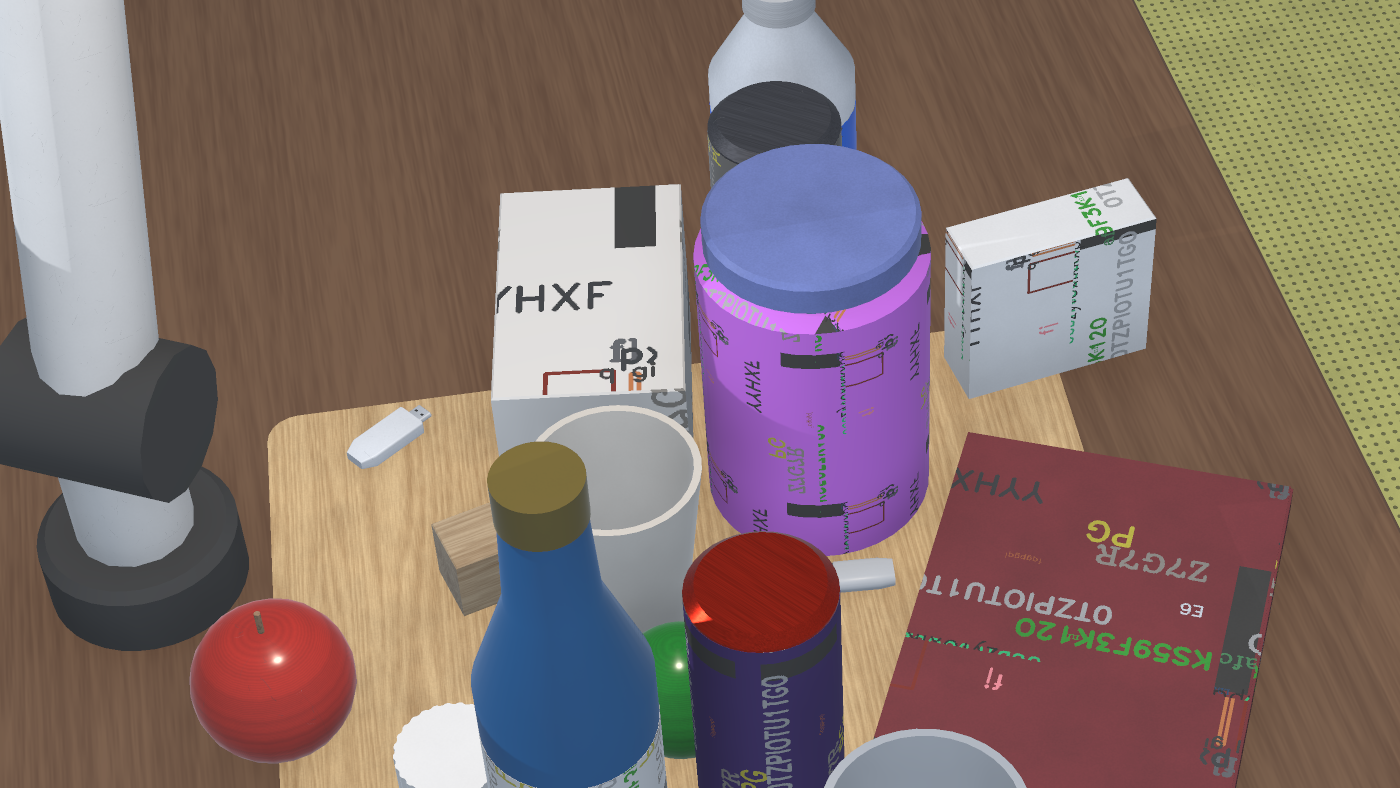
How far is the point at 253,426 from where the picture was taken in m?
1.21

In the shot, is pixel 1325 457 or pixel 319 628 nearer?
pixel 319 628

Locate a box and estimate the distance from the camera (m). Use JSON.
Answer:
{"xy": [1048, 287], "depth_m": 1.162}

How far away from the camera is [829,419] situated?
3.522 feet

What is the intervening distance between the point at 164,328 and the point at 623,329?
0.789ft

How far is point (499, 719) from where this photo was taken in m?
0.91

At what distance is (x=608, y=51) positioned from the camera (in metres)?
1.37

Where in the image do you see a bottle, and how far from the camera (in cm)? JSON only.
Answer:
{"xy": [560, 643], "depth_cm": 88.5}

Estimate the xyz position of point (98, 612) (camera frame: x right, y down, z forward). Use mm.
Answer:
(-233, 85, 1101)

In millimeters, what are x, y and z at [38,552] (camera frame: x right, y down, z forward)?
(-260, 62, 1117)

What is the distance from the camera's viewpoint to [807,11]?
3.776ft

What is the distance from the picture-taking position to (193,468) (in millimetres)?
1085

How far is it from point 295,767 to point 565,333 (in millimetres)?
199

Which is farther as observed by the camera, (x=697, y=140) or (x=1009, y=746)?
(x=697, y=140)

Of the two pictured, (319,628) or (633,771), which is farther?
(319,628)

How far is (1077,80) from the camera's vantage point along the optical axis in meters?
1.34

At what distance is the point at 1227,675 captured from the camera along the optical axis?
41.98 inches

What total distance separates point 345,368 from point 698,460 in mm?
227

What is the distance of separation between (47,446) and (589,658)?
27.1cm
